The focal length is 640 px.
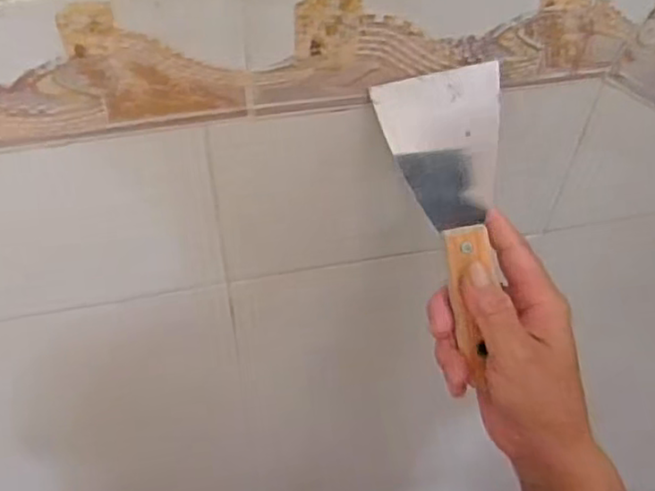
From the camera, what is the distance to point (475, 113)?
0.356 meters

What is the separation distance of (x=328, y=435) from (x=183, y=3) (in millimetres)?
862

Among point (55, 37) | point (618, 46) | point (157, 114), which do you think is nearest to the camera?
point (55, 37)

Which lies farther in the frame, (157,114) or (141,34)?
(157,114)

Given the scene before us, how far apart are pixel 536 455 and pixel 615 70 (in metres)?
0.238

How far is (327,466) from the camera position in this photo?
3.471 ft

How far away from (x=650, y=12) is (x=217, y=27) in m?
0.249

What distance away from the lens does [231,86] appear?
1.133 ft

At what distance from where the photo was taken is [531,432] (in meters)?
0.337

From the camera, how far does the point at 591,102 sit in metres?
0.414

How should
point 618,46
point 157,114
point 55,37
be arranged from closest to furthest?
point 55,37, point 157,114, point 618,46

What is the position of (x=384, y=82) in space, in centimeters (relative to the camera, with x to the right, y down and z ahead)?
(3.2, -9.2, 36.4)

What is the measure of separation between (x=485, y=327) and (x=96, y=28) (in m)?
0.246

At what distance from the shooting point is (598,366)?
193.2 centimetres

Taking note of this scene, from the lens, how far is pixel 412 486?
1.000 m

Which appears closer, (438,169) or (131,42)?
(131,42)

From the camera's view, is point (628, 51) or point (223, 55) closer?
point (223, 55)

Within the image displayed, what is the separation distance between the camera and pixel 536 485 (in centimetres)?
35.1

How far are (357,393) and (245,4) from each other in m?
0.780

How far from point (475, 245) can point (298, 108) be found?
126 millimetres

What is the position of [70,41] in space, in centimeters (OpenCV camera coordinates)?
(-12.2, -9.7, 30.5)

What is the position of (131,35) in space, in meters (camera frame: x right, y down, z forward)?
(-0.095, -0.102, 0.311)

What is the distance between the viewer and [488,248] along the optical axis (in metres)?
0.362
